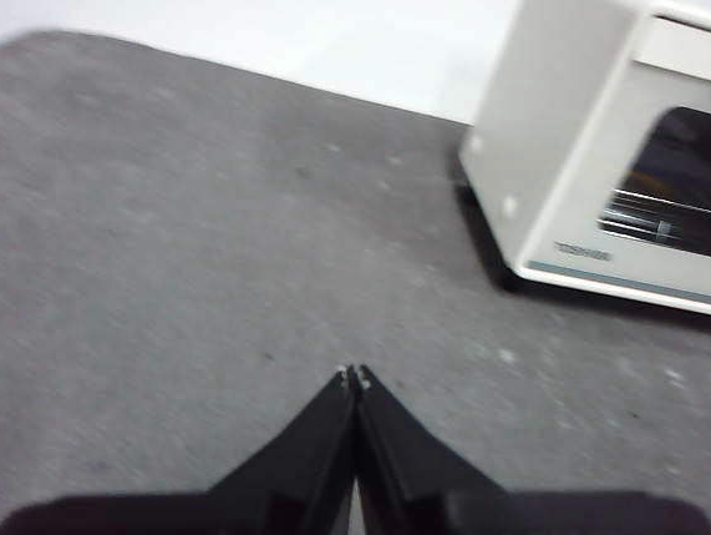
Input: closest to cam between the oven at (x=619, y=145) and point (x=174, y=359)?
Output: Point (x=174, y=359).
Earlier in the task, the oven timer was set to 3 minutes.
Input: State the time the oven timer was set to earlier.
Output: 3 minutes
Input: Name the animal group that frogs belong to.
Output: Frogs are amphibians.
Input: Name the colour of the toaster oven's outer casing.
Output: The toaster oven's casing is white.
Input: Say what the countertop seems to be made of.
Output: Stone or a stone-like material
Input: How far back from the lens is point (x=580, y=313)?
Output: 42.5 centimetres.
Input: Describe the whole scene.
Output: A white toaster oven stands at the right on a dark grey speckled countertop, partly cut off by the edge of the photo. The rest of the counter is mostly bare, with a pale background behind it. Dark gripper fingers reach in from the bottom.
